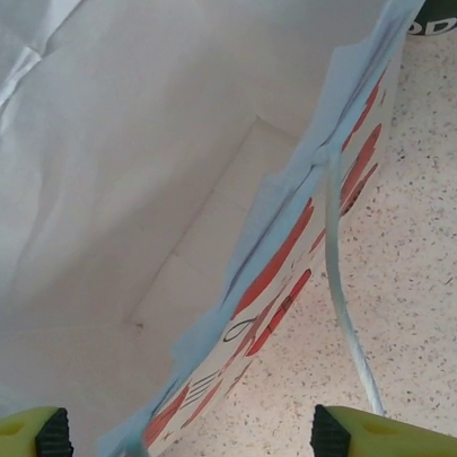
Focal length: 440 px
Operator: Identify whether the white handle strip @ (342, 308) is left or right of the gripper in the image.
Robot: In the photo, the white handle strip @ (342, 308) is found to the right of the gripper.
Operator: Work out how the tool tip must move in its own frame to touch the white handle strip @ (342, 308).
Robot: The TCP reaches the white handle strip @ (342, 308) after a tool-frame translation of 11.4 cm right, 10.0 cm down and 20.9 cm forward.
